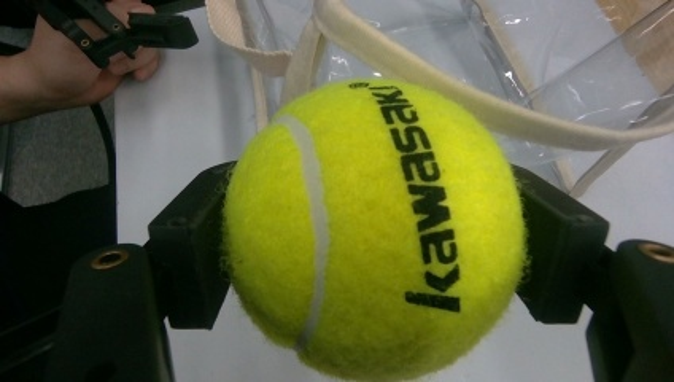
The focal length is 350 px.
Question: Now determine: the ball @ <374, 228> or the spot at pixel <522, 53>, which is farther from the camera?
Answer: the spot at pixel <522, 53>

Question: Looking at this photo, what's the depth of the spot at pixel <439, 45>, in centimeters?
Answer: about 34.1 centimeters

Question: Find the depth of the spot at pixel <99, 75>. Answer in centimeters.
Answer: about 32.2 centimeters

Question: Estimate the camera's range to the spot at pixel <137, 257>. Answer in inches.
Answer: about 2.7 inches

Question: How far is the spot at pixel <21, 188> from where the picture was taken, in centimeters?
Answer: about 112.3 centimeters

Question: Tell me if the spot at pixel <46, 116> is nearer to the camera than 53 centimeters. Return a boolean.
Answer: false

